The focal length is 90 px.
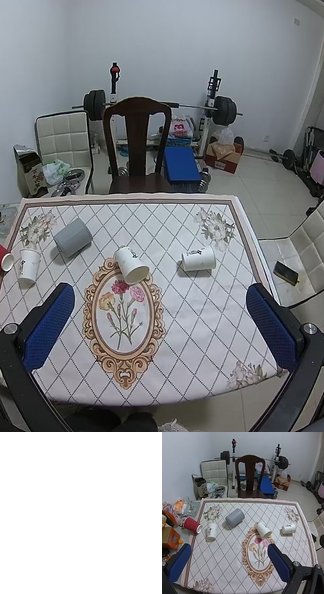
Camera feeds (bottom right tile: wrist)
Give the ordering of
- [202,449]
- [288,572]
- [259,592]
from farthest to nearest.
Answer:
[202,449] → [259,592] → [288,572]

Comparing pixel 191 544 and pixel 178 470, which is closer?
pixel 191 544

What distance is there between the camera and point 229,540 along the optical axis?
53.5cm

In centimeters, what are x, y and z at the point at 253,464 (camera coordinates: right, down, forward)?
(15.9, -65.6, 113.6)

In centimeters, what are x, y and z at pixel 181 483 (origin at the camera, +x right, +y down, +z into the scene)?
(-60.2, -31.0, 74.4)

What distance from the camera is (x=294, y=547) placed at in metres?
0.521

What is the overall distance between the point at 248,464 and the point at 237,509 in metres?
0.836

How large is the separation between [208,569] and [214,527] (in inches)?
9.80

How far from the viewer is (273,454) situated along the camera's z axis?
1.886 meters

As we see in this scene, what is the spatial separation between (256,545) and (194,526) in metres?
0.394

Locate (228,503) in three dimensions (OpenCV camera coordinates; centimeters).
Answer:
(-11.1, -7.6, 72.6)

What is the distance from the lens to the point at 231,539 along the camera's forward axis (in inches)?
21.29

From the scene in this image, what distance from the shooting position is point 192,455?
2.760 ft

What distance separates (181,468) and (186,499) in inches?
13.90

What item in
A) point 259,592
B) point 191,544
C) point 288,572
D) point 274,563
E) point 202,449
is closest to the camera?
point 288,572

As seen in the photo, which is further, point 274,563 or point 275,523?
point 275,523

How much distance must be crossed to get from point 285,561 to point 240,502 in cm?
67.9

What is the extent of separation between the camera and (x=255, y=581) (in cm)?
38.8

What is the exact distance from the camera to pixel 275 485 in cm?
218.8

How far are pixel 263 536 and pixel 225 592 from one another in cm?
37.8

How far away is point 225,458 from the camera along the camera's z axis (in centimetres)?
160.6

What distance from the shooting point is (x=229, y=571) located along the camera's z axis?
0.415m

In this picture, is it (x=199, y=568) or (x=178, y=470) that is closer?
(x=199, y=568)
